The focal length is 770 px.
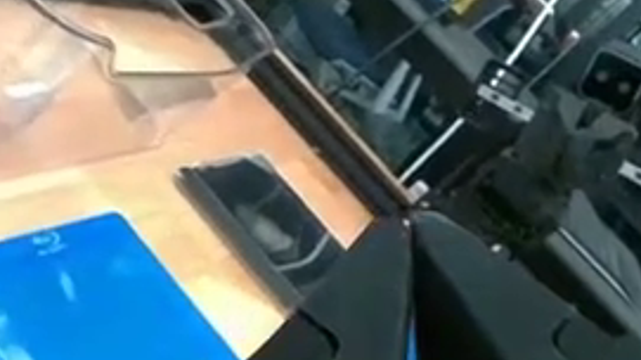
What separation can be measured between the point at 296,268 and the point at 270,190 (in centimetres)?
9.3

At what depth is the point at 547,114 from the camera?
596 millimetres

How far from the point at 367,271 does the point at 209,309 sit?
0.38m

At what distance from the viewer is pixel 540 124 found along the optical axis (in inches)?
23.61

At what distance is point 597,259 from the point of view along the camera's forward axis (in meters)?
1.18

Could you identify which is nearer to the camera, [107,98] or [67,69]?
[67,69]

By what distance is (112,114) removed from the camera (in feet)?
1.36

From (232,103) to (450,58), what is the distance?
0.50m

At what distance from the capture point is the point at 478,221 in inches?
30.56

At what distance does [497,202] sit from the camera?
76.5 cm

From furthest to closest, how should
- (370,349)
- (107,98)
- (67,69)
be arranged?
(107,98), (67,69), (370,349)

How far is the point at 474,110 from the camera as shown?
64.0 centimetres

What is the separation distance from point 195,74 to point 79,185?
0.09 meters

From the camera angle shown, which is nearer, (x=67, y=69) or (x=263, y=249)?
(x=67, y=69)

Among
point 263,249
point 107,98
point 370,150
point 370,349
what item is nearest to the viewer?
point 370,349

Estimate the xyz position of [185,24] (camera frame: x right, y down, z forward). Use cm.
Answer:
(-10.4, -12.0, 58.1)

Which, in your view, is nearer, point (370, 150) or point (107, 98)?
point (107, 98)

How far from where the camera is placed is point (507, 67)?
637 mm

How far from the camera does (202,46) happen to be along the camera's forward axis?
1.871 ft

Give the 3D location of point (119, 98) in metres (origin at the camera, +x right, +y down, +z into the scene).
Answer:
(-0.106, -0.043, 0.400)

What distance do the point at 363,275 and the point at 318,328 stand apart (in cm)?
1.3

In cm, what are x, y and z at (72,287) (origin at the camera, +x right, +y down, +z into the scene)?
(-11.4, 4.9, 35.4)

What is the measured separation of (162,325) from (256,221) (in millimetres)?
187
